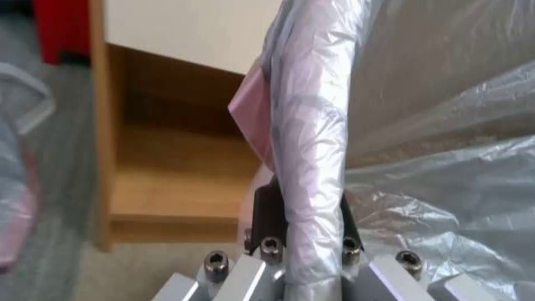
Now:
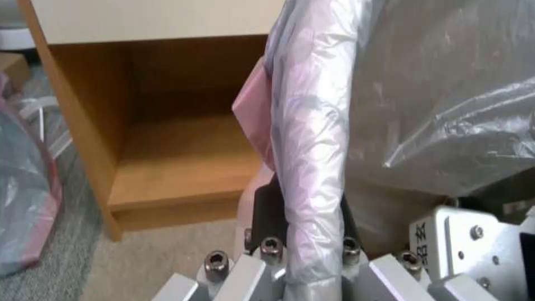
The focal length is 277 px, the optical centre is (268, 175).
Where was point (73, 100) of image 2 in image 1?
[106, 100]
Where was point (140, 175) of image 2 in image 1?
[142, 186]
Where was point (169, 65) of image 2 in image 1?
[167, 73]
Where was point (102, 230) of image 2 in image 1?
[88, 238]
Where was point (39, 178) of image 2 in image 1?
[15, 166]
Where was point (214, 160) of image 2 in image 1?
[217, 183]
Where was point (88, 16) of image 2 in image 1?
[157, 28]
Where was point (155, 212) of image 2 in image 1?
[155, 227]
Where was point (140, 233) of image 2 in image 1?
[132, 246]
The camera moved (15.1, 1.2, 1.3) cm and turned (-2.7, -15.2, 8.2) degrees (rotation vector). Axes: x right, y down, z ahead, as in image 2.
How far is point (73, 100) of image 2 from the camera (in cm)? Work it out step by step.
In image 1: (106, 100)
Lens distortion: small, but non-square pixels can throw off triangulation
Estimated depth: about 37.6 cm
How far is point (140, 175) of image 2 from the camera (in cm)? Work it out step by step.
In image 1: (142, 186)
Lens distortion: small
With the camera's turn undone = (142, 186) rotated by (2.7, 15.2, -8.2) degrees = (224, 184)
Disparity in x = 224 - 140 = 84 px
Pixels from centre = 224 - 268 = -44 px
Depth = (focal length * move right - pixels from centre * move ahead) / disparity = (277 * 15.1 - (-44) * 1.3) / 84 = (4182.7 - (-57.2)) / 84 = 4239.9 / 84 = 50.5 cm
